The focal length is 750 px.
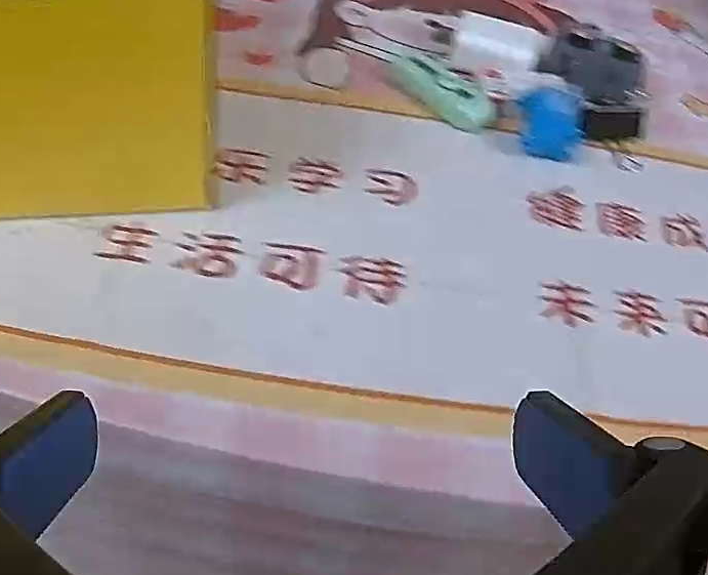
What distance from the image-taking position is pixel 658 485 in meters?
0.08

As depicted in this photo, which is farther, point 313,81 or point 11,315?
point 313,81

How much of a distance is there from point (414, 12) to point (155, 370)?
349mm

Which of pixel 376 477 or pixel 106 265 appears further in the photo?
pixel 106 265

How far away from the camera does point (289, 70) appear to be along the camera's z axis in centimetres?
45.3

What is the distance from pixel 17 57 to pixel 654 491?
11.03 inches

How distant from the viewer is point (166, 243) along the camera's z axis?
1.117 feet

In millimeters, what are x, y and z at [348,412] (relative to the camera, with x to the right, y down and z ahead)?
(-2, 48, 293)

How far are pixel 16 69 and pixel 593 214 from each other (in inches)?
11.45

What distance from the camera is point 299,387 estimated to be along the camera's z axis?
0.976 feet

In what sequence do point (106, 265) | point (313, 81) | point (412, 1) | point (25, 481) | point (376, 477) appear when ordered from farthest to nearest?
point (412, 1) > point (313, 81) > point (106, 265) > point (376, 477) > point (25, 481)

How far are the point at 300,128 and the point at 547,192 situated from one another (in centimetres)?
13.8

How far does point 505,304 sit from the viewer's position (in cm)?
34.0

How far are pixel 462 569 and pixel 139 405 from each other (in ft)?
0.47

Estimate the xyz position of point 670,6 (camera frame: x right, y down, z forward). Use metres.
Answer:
(0.287, -0.244, 0.610)

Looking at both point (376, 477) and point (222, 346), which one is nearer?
point (376, 477)

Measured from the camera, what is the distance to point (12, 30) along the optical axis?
26.5cm

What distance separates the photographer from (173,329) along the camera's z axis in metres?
0.31

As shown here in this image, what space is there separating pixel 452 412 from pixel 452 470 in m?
0.03

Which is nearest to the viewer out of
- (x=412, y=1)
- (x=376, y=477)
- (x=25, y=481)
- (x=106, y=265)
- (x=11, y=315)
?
(x=25, y=481)

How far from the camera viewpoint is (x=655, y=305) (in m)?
0.35

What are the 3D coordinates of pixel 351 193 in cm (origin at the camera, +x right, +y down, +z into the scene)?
(-0.1, -4.7, 37.9)

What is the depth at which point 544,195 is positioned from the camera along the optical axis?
1.305 ft
